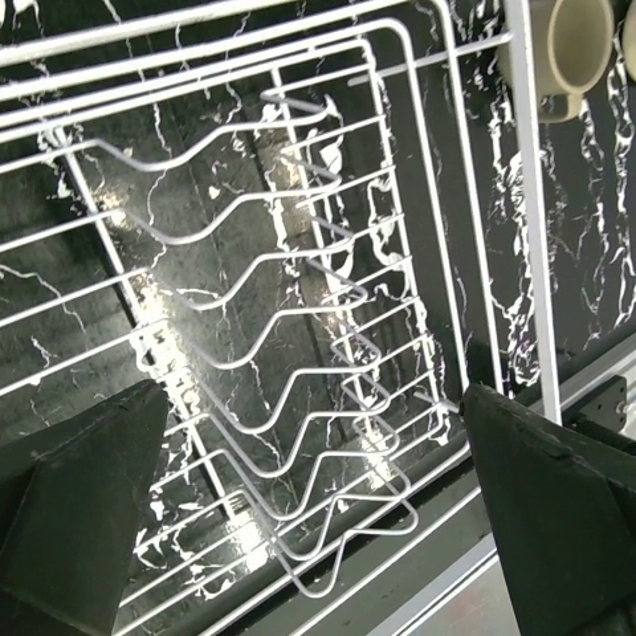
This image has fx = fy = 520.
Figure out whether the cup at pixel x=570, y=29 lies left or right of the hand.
Pretty sure it's right.

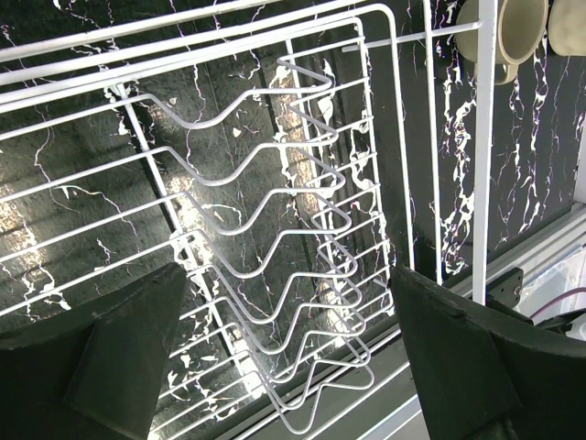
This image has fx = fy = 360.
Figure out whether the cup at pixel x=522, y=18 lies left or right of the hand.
Pretty sure it's right.

